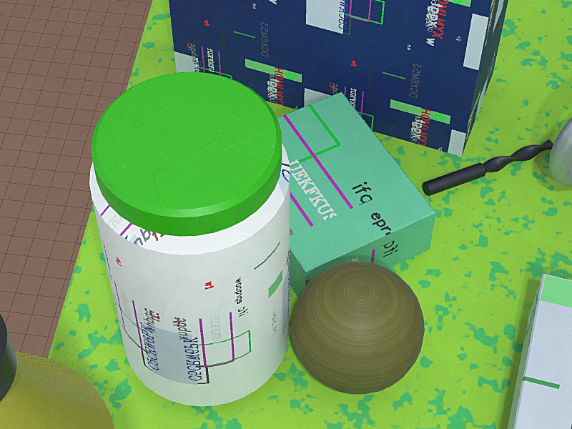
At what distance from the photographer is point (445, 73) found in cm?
54.6

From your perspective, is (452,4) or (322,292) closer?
(322,292)

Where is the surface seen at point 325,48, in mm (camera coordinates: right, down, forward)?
(19, -81, 563)

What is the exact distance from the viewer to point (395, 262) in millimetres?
545

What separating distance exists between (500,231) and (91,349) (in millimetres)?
203

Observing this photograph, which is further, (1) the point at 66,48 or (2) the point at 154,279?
(1) the point at 66,48

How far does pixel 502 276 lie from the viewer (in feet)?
1.785

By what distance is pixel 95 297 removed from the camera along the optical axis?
0.536 m

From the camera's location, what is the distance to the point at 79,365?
0.515 meters

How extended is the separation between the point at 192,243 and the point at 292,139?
16.1cm

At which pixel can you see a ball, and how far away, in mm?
(357,327), 466 mm

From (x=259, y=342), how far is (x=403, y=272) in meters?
0.102

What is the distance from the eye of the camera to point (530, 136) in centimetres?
59.6

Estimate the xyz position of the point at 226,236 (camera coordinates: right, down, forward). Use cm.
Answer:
(-2.1, 0.8, 40.6)

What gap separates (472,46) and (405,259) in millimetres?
104

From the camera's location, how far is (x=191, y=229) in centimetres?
39.8

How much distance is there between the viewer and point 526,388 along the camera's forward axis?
1.533ft

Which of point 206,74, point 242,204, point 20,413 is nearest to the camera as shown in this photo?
point 20,413
